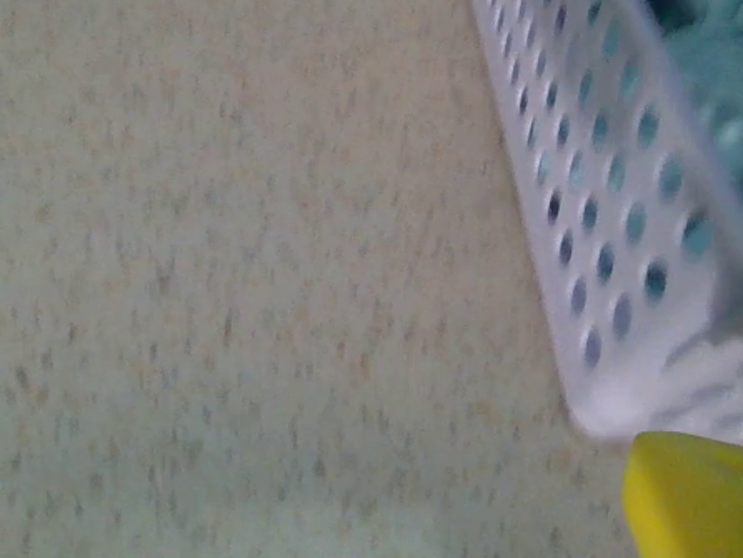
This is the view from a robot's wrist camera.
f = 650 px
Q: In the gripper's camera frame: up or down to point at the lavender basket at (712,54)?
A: Up
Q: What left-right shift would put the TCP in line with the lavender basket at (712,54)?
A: 14.4 centimeters right
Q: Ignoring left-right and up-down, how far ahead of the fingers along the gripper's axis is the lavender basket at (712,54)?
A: Around 15.9 centimeters
